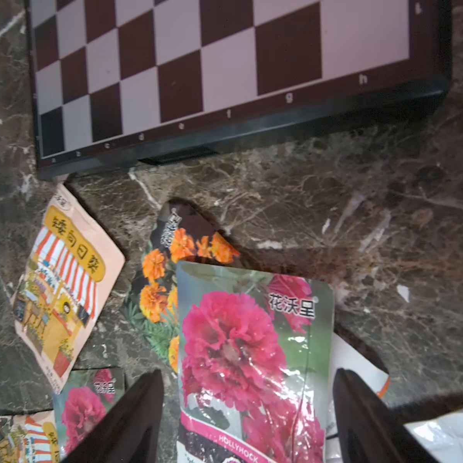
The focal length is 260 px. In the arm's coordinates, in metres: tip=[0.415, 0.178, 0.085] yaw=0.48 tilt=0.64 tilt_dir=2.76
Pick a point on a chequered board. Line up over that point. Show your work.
Chequered board: pixel (137, 65)
Going straight down, the gripper lands at: (288, 335)
Offset right in the image: about -0.089 m
Offset up in the image: about 0.151 m
Image right, in the arm's axes = (cos(yaw), sin(yaw)) = (cos(0.48), sin(0.48)) = (0.887, 0.462)
Image up, in the arm's axes = (-sin(yaw), cos(yaw)) = (-0.462, 0.887)
Move = offset right * image right + offset up * image up = -0.089 * (0.887, 0.462) + 0.151 * (-0.462, 0.887) = (-0.149, 0.093) m
Target = tip + move = (0.415, 0.178) + (-0.149, 0.093) = (0.266, 0.271) m
Distance to move = sqrt((-0.149)^2 + 0.093^2) = 0.176 m
Lined up already (within 0.02 m)? 0.176 >= 0.02, so no
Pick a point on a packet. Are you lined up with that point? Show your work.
Packet: pixel (256, 319)
Going straight down, the gripper lands at: (288, 335)
Offset right in the image: about -0.021 m
Offset up in the image: about 0.005 m
Image right, in the arm's axes = (cos(yaw), sin(yaw)) = (cos(0.48), sin(0.48)) = (0.887, 0.462)
Image up, in the arm's axes = (-sin(yaw), cos(yaw)) = (-0.462, 0.887)
Move = offset right * image right + offset up * image up = -0.021 * (0.887, 0.462) + 0.005 * (-0.462, 0.887) = (-0.021, -0.005) m
Target = tip + move = (0.415, 0.178) + (-0.021, -0.005) = (0.394, 0.173) m
Distance to move = sqrt((-0.021)^2 + (-0.005)^2) = 0.022 m
Lined up (within 0.02 m)? 0.022 >= 0.02, so no
